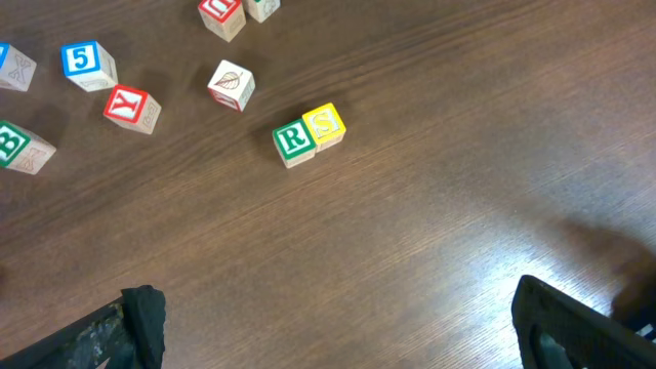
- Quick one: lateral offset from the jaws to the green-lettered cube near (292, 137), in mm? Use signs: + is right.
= -31
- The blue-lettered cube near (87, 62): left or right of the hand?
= left
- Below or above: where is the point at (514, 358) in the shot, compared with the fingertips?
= Below.
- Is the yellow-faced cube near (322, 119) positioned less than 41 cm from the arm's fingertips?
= Yes.
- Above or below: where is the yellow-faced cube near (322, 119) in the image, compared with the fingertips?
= Above.
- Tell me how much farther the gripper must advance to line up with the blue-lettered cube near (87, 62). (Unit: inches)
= 9.3
